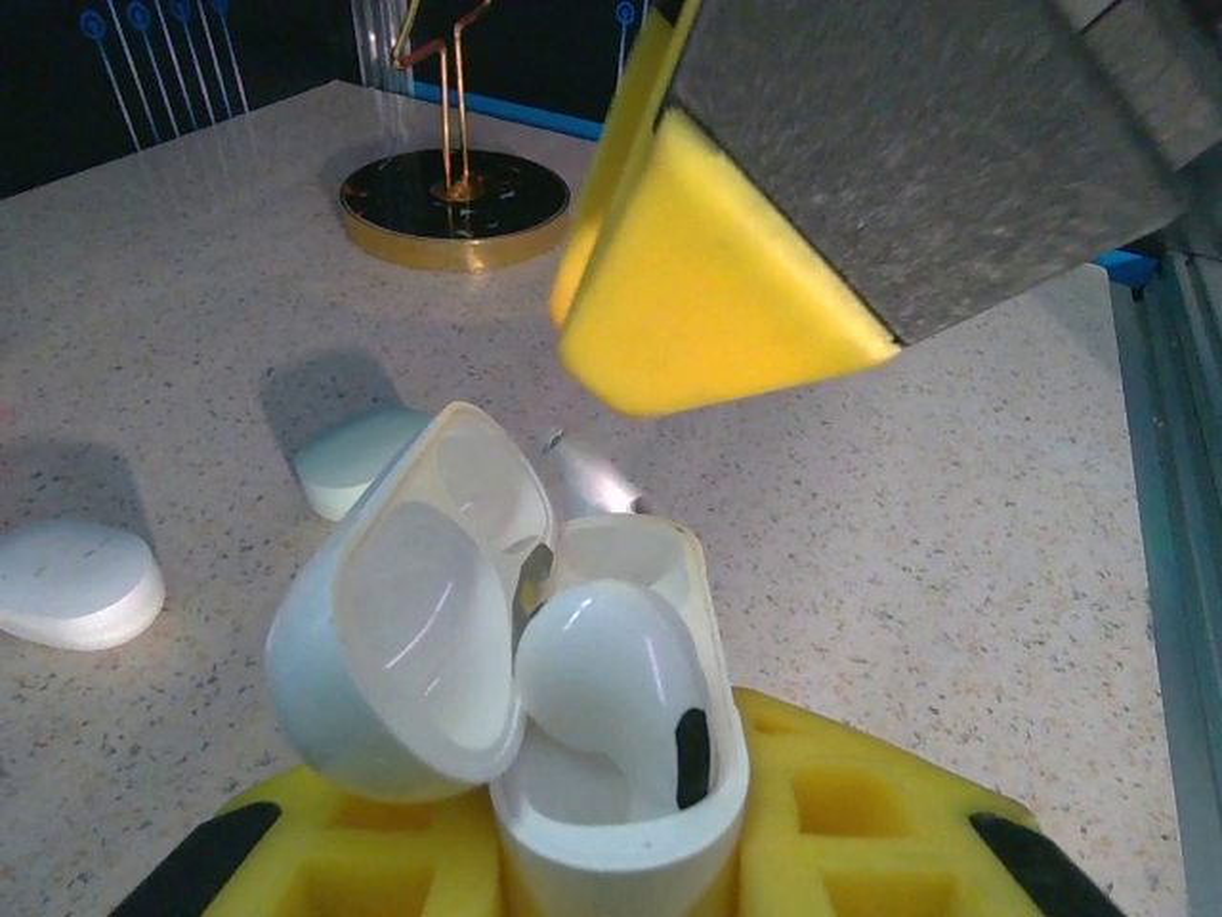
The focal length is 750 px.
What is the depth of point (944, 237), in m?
0.067
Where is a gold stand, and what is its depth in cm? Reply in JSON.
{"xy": [413, 214], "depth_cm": 47.6}
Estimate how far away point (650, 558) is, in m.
0.089
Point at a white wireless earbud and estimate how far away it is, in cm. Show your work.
Position in the image: (613, 686)
Edge pixels: (582, 583), (649, 816)
Apparent size = √((649 - 582)² + (816 - 583)²) = 242 px
Physical size ≈ 1.9 cm
Depth = focal length × physical size / apparent size = 750 × 1.9 / 242 = 5.9 cm
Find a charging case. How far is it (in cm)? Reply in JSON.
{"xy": [396, 702], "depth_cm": 5.0}
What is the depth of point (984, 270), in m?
0.069
